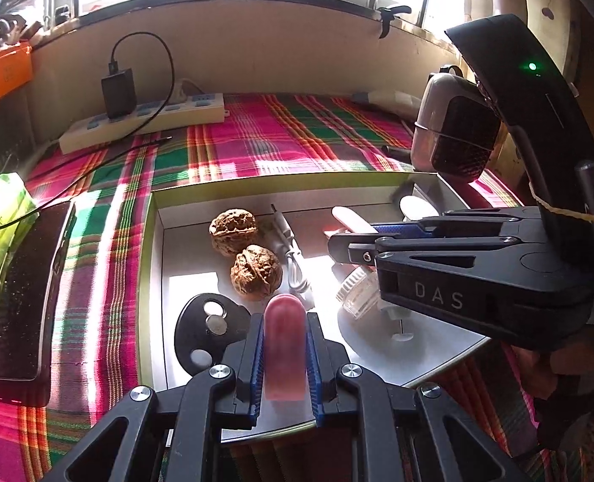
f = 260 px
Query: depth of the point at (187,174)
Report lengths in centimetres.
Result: 22.1 cm.
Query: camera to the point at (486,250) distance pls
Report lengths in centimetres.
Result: 7.5 cm.
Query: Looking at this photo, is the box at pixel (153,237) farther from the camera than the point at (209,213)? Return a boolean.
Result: False
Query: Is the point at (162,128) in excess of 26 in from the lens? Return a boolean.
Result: False
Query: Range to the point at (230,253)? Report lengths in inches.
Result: 5.9 in.
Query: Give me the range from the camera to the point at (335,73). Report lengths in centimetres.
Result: 44.2 cm.
